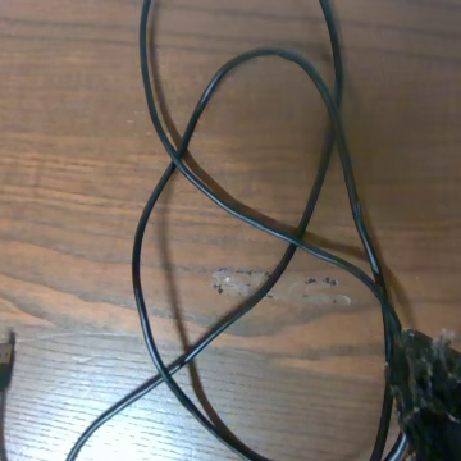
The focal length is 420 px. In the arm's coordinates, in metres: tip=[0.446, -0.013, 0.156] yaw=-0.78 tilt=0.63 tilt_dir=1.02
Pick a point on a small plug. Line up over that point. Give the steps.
Small plug: pixel (0, 363)
Spot straight below the gripper: (215, 335)
Offset right in the picture ≈ -0.142 m
Offset up in the picture ≈ -0.022 m
Picture right, in the arm's axes = (cos(yaw), sin(yaw)) = (cos(-0.78), sin(-0.78)) = (0.711, -0.703)
Picture up, in the arm's axes = (-sin(yaw), cos(yaw)) = (0.703, 0.711)
Move = offset right * picture right + offset up * picture up = -0.142 * (0.711, -0.703) + (-0.022) * (0.703, 0.711) = (-0.116, 0.084) m
Goal = tip + move = (0.446, -0.013) + (-0.116, 0.084) = (0.330, 0.071) m
Length of the move = sqrt((-0.116)^2 + 0.084^2) = 0.143 m
Lined up already (within 0.02 m)? 0.143 >= 0.02, so no
